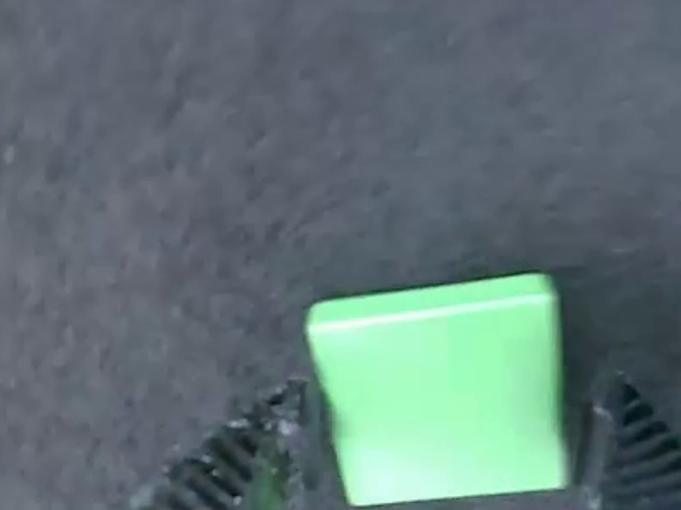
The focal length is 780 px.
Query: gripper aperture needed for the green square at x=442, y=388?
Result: 36 millimetres
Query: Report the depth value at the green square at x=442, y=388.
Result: 118 millimetres
